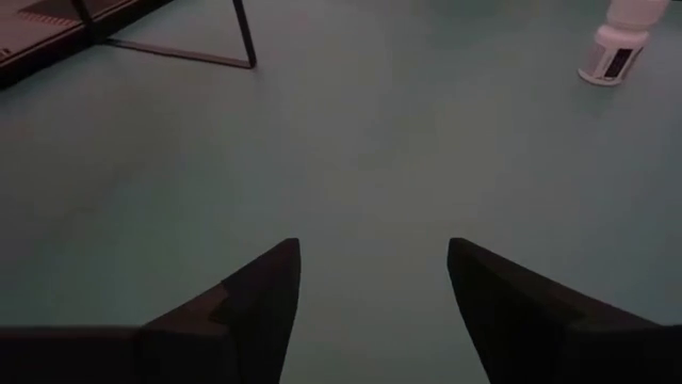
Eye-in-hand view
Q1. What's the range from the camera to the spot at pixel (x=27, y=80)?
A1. 33.3 cm

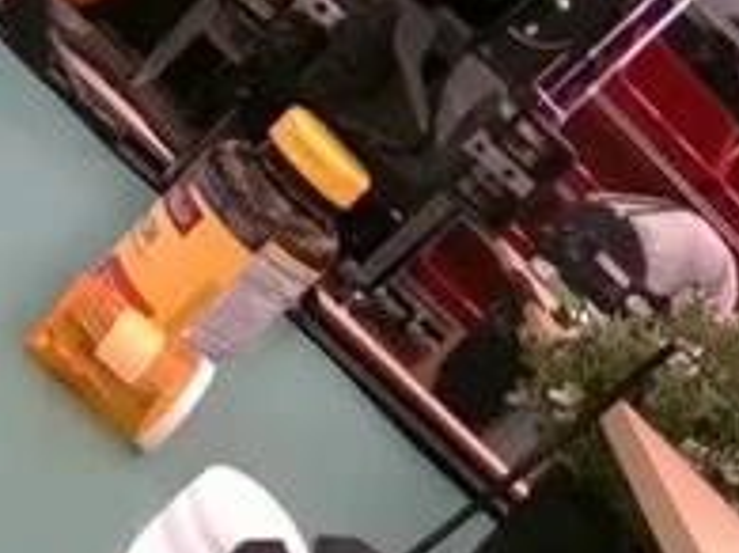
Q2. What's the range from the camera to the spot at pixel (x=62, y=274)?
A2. 55.5 cm

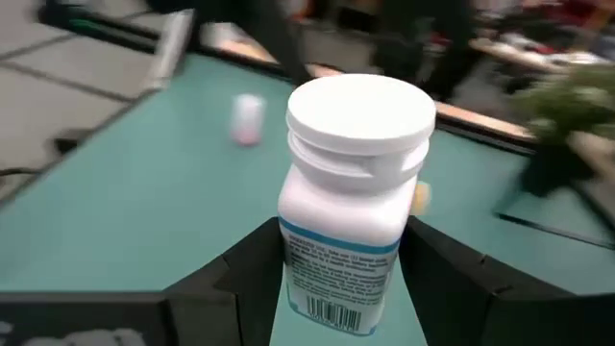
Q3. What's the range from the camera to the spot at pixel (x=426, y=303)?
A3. 8.3 cm

